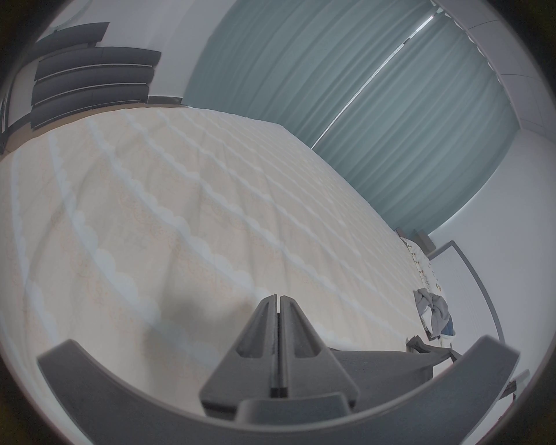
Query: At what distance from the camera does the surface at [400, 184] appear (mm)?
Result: 1181
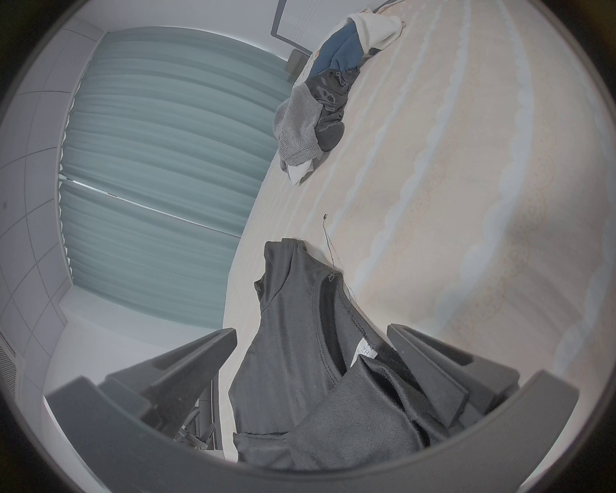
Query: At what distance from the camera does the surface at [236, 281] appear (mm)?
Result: 876
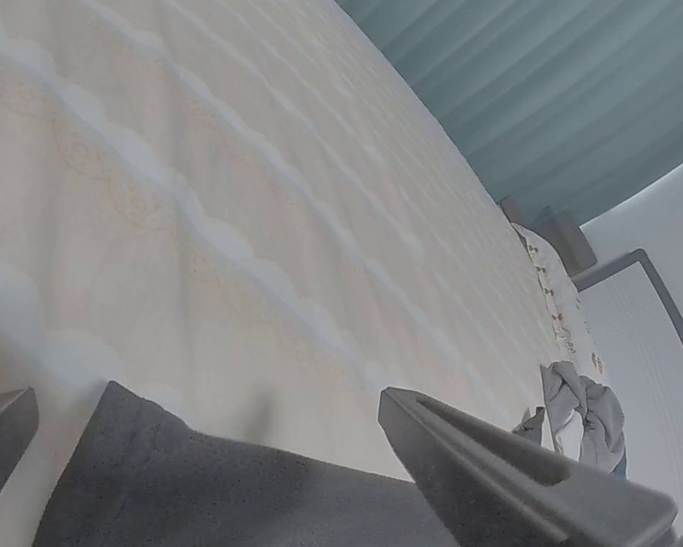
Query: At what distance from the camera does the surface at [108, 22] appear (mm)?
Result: 139
